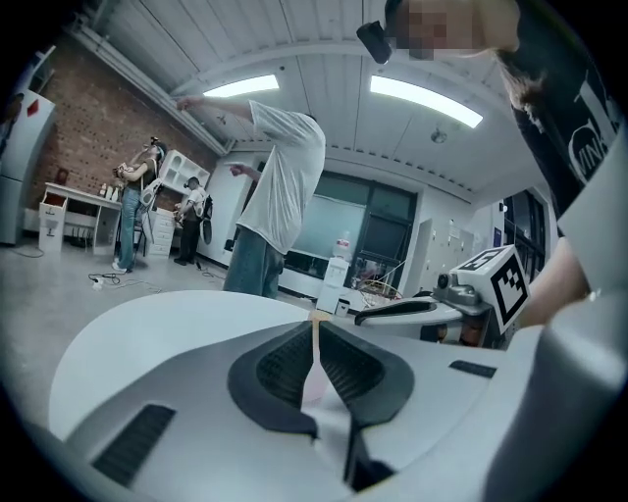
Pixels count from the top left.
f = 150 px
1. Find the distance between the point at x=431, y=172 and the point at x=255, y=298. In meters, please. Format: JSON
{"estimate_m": 3.34}
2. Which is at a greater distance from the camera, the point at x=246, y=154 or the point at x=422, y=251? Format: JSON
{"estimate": "point at x=246, y=154"}
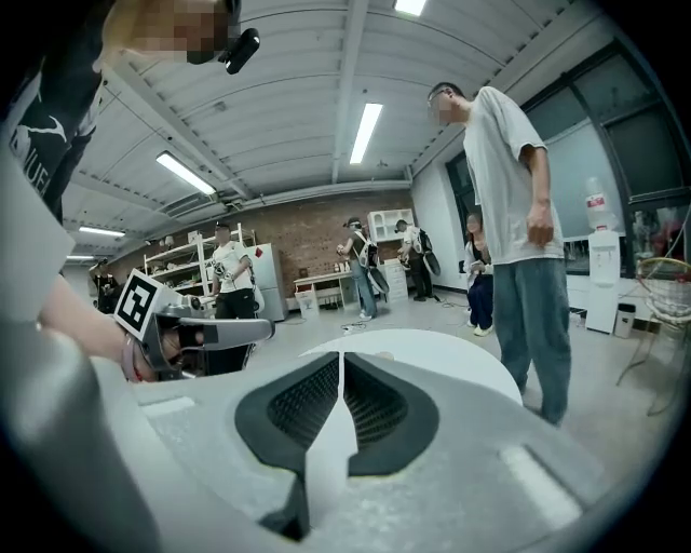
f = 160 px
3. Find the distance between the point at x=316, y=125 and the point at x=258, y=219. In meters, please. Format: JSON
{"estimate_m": 2.36}
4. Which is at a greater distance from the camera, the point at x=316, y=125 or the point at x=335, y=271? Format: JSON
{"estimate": "point at x=335, y=271"}
